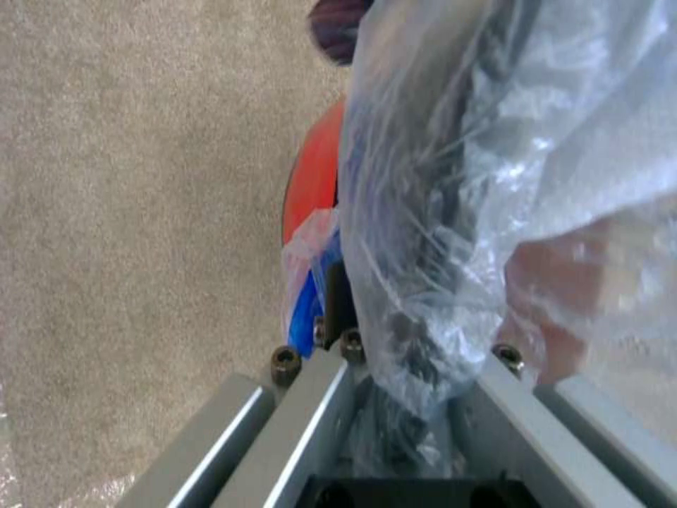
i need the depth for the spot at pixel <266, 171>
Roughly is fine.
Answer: Close to 42 centimetres.
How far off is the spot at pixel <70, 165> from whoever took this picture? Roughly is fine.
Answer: The depth is 34 centimetres.
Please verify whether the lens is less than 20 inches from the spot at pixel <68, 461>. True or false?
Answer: True
